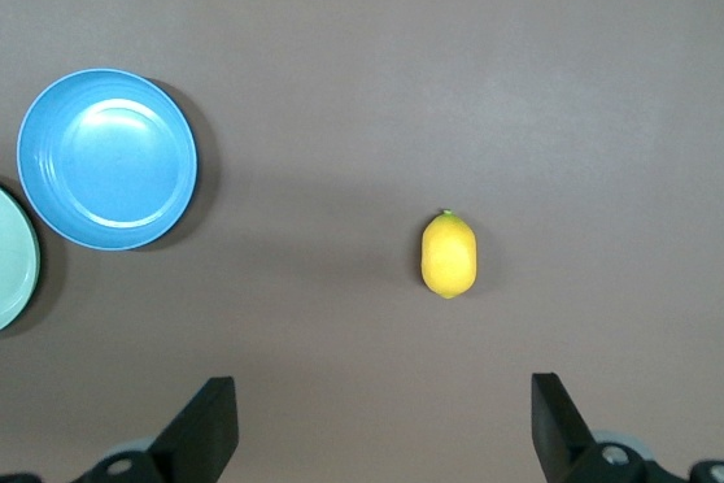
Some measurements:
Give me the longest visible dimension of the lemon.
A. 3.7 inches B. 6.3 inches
A.
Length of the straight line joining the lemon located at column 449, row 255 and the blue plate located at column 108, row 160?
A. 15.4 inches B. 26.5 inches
A.
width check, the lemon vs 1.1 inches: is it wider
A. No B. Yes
B.
